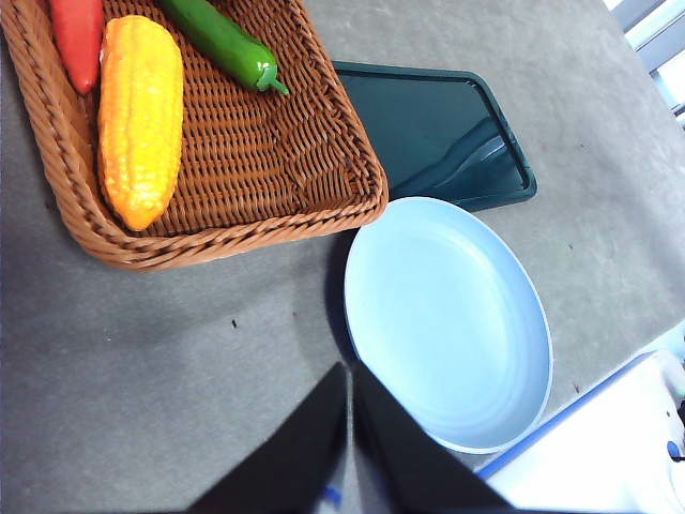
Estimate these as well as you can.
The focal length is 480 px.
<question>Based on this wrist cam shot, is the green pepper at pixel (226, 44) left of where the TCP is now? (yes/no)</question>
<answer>yes</answer>
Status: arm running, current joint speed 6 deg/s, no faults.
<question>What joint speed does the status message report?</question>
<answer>6 deg/s</answer>
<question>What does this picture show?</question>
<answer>It shows a woven basket of vegetables, a dark tray and a light blue plate on a grey surface.</answer>
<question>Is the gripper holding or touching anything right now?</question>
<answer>The gripper does not appear to be holding anything.</answer>
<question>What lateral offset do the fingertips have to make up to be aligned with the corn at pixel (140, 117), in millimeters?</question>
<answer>left: 115 mm</answer>
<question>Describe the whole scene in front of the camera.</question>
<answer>A brown woven basket holding a yellow corn cob, a green pepper and a red vegetable sits on a grey surface. Next to it are a dark flat tray and a light blue oval plate. A white object with a blue edge is partly visible at the lower right, and a blurry dark shape is at the bottom.</answer>
